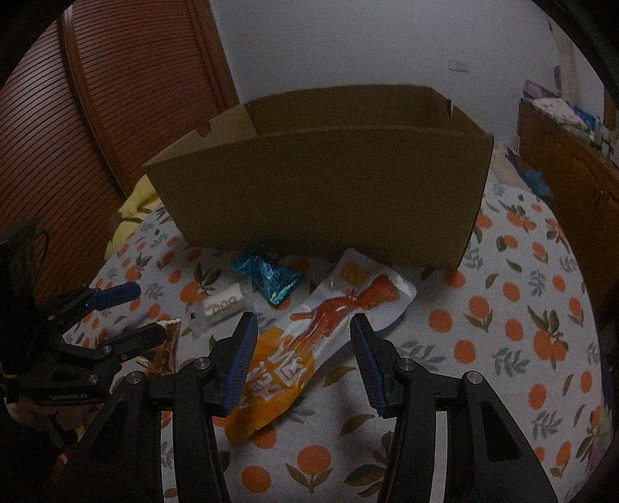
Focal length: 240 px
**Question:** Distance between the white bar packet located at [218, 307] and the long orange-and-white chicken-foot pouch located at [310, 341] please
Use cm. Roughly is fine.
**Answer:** Between the white bar packet located at [218, 307] and the long orange-and-white chicken-foot pouch located at [310, 341], the distance is 9 cm.

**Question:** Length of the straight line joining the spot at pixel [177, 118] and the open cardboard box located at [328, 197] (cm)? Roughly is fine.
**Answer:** The actual distance between the spot at pixel [177, 118] and the open cardboard box located at [328, 197] is close to 101 cm.

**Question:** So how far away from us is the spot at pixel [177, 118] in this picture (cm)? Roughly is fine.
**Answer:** The distance between the lens and the spot at pixel [177, 118] is 80 cm.

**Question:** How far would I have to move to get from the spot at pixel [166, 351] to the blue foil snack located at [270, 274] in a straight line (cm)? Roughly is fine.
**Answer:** Measured in 3D, the distance from the spot at pixel [166, 351] to the blue foil snack located at [270, 274] is 11 cm.

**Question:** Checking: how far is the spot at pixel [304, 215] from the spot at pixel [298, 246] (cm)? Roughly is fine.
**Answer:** The real-world distance between the spot at pixel [304, 215] and the spot at pixel [298, 246] is approximately 4 cm.

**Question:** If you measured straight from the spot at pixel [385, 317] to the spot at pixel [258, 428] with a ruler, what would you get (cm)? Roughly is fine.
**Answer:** The estimated distance from the spot at pixel [258, 428] to the spot at pixel [385, 317] is 11 cm.

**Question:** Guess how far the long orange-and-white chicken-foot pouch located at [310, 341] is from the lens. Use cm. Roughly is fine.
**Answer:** From the viewpoint of this photo, the long orange-and-white chicken-foot pouch located at [310, 341] is 16 cm away.

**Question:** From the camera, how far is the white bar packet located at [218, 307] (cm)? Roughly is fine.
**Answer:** The depth at the white bar packet located at [218, 307] is 19 cm.

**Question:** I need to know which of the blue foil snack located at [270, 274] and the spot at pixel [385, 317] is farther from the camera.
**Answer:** Of the blue foil snack located at [270, 274] and the spot at pixel [385, 317], the camera is farther from the blue foil snack located at [270, 274].

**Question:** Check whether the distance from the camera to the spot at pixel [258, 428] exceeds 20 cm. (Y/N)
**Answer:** N.

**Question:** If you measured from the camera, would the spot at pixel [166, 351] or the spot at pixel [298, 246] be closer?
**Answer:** In the depth comparison of the spot at pixel [166, 351] and the spot at pixel [298, 246], the closer one is the spot at pixel [166, 351].

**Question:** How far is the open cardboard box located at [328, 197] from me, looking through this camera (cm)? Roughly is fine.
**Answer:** The distance from the camera to the open cardboard box located at [328, 197] is 17 cm.

